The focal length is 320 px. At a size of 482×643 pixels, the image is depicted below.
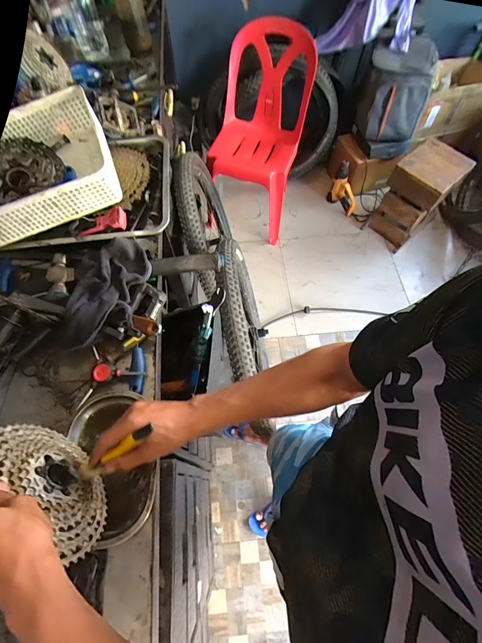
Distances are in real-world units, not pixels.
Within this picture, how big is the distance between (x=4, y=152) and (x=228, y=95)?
47.55 inches

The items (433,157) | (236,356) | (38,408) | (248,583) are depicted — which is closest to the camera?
(38,408)

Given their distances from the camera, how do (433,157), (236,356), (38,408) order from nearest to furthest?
(38,408)
(236,356)
(433,157)

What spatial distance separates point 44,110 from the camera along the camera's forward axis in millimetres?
648

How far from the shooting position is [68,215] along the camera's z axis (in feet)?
1.987

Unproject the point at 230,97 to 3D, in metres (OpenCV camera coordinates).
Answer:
(-0.051, -1.047, 1.505)

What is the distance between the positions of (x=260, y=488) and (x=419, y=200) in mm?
1441

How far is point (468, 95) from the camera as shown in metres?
1.676

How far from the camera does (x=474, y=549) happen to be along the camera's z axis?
165 millimetres

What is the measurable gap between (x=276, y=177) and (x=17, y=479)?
1437 millimetres

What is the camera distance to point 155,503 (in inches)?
19.26

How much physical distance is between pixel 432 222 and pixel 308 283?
752mm

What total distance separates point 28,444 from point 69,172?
484mm

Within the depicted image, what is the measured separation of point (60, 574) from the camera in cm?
28.7

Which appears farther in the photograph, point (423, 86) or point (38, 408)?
point (423, 86)

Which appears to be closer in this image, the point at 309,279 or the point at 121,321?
the point at 121,321

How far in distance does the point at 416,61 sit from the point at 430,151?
0.358m

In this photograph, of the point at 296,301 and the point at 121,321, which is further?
the point at 296,301

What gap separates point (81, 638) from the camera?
0.254m

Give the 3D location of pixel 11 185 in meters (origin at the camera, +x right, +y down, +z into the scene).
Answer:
(-0.437, -0.260, 0.613)

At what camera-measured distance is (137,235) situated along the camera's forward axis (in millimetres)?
645

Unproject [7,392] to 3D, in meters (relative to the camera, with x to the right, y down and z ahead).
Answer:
(-0.416, 0.127, 0.574)

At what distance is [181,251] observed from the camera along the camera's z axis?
1.093 meters
